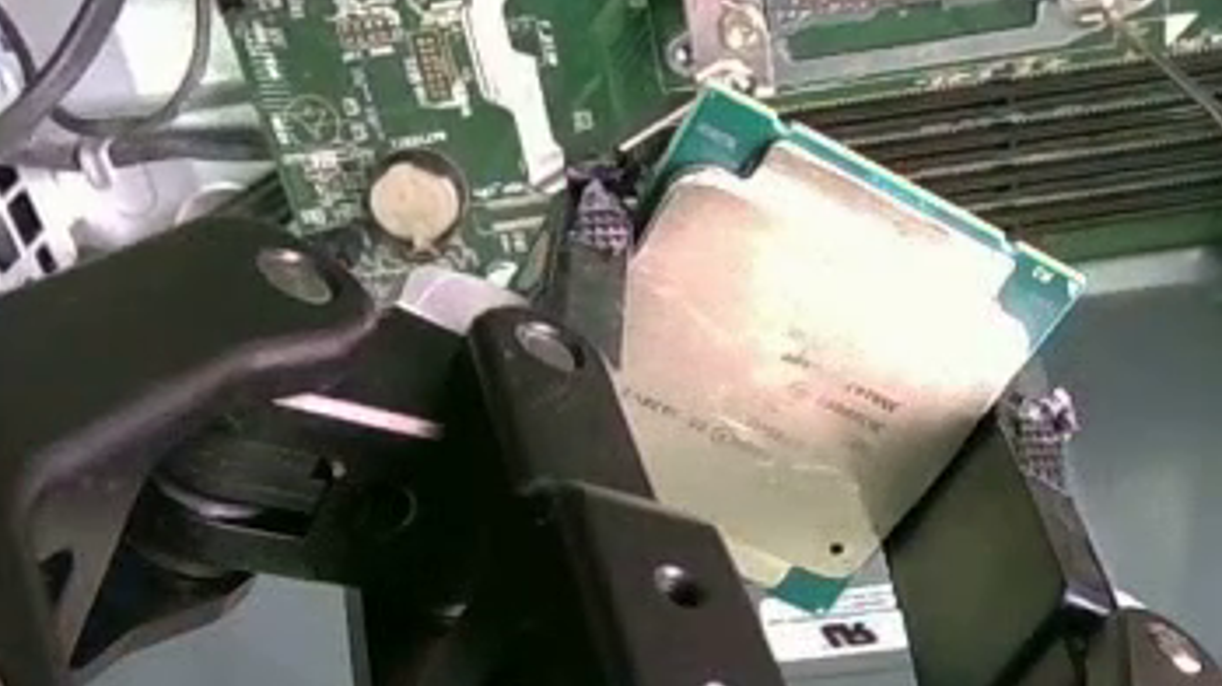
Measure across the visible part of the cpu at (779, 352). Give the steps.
True size ≈ 4.2 cm
Opposite edges: (623, 266), (957, 450)
Size in pixels = √((957 - 623)² + (450 - 266)²) = 381 px
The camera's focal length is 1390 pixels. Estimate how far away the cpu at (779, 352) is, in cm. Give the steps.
Depth = focal length × true size / size in pixels = 1390 × 4.2 / 381 = 15.3 cm
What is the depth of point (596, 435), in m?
0.105
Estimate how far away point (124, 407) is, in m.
0.084
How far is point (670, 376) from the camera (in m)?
0.146
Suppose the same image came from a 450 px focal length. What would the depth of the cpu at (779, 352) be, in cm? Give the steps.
Depth = focal length × true size / size in pixels = 450 × 4.2 / 381 = 5.0 cm
